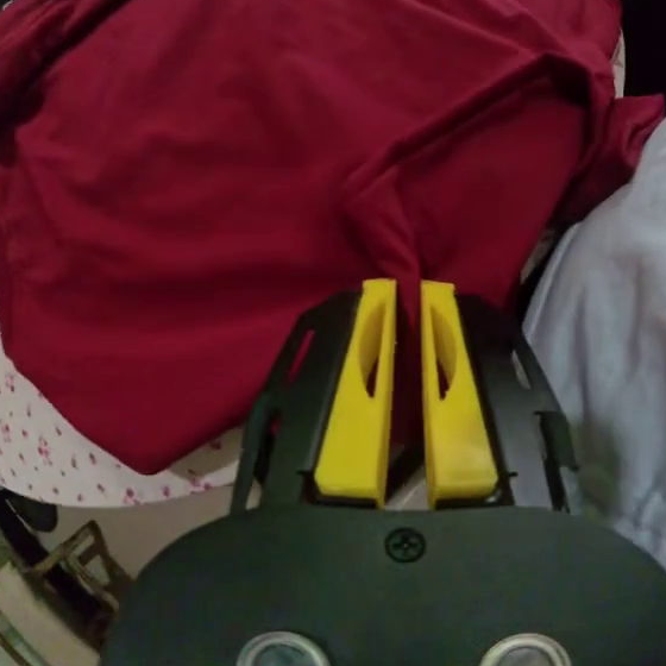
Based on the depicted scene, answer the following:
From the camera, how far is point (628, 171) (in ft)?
0.412

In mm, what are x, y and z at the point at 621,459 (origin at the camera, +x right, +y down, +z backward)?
(110, 56, -95)

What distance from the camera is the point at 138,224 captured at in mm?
200

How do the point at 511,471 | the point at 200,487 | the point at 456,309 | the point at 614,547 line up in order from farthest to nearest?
the point at 200,487
the point at 456,309
the point at 511,471
the point at 614,547

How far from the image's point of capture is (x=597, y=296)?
0.124m

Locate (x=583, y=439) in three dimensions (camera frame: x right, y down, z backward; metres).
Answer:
(0.107, 0.052, -0.118)

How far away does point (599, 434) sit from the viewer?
4.27 inches

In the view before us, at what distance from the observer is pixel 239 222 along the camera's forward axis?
0.618 ft

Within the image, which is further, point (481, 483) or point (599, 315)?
point (599, 315)

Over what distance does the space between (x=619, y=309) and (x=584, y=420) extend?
0.053m

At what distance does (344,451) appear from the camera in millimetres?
73

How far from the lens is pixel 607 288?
4.68 inches

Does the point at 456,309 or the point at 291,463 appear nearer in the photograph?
the point at 291,463

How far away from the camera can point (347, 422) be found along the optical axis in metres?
0.078

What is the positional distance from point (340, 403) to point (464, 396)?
30 mm

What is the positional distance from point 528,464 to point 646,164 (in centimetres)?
18.6

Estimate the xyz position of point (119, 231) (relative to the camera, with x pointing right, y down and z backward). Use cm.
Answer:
(-14.9, -6.2, -20.1)

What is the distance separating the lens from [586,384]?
12.1cm

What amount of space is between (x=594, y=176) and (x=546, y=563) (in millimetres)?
208

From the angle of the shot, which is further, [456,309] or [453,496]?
[456,309]

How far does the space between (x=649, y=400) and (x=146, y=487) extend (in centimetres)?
29.0

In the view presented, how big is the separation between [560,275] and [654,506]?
13.2 cm

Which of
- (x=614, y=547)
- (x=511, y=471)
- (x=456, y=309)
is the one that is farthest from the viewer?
(x=456, y=309)
